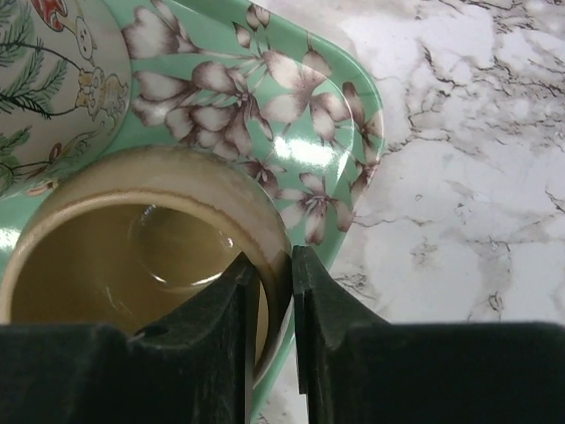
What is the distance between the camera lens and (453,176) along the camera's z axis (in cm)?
22.0

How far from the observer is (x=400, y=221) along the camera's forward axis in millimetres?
224

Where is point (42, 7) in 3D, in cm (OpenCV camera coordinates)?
(-6.4, -5.5, 10.6)

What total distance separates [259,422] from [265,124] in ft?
0.597

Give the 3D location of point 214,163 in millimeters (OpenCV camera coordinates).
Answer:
(-21, -15, 122)

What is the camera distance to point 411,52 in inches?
7.91

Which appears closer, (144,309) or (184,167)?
(184,167)

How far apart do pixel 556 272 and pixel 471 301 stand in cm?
5.8

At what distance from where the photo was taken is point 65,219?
0.348 feet

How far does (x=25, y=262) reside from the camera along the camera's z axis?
113 mm

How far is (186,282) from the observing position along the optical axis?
18.6 cm

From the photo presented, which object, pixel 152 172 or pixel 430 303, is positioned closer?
pixel 152 172

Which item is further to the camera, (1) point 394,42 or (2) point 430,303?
(2) point 430,303

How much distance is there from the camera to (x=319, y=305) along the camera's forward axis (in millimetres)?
87

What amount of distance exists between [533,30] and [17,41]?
0.233 m

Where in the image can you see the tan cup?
[122,251]

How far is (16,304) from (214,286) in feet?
0.211

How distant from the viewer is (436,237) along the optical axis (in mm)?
228
